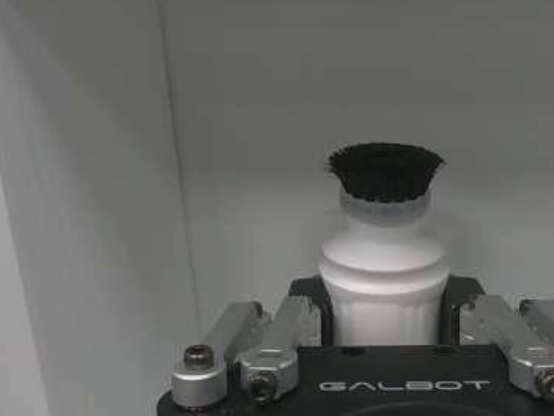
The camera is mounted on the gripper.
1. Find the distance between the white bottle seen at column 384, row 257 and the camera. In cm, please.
Roughly 18.0 cm.
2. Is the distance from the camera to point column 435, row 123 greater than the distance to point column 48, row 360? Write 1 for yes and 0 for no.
1
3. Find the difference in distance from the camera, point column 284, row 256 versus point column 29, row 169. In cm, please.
Roughly 7.8 cm.
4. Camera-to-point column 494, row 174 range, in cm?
Roughly 20.9 cm.
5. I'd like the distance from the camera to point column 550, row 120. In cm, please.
Roughly 19.7 cm.
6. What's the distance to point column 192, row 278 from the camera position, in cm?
Roughly 25.7 cm.
